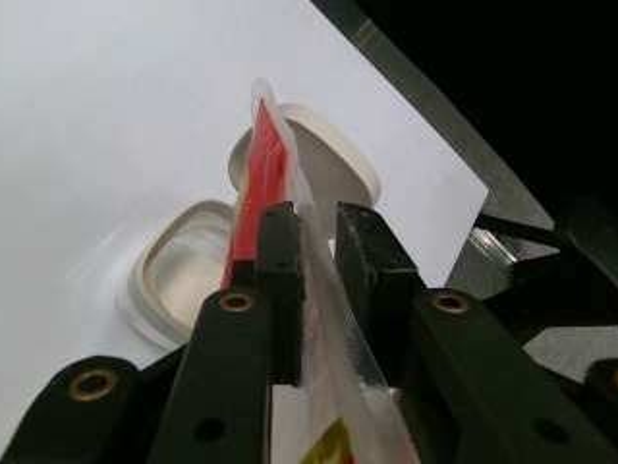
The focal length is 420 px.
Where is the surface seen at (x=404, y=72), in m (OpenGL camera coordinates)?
(0.293, 0.493, -1.319)

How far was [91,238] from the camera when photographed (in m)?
0.287

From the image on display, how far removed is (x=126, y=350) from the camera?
28.0 centimetres

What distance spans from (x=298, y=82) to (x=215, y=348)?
0.392 m

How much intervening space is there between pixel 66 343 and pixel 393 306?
0.853 ft

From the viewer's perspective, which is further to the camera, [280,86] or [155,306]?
[280,86]

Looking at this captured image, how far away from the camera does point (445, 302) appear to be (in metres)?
0.077

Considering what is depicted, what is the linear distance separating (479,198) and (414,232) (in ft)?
0.376

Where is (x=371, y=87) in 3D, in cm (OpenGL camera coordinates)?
(6.7, 15.7, -46.3)

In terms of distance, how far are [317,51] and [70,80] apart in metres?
0.245

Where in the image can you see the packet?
(277, 182)

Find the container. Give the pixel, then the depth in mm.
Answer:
(190,269), 317 mm

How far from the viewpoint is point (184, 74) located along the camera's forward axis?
0.358 metres

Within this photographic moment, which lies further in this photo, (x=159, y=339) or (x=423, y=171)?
(x=423, y=171)

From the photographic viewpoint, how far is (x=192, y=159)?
342 mm

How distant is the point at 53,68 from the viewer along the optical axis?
303 mm

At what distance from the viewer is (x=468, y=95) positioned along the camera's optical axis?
1.141m

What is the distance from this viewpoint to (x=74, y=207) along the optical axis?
28.7cm
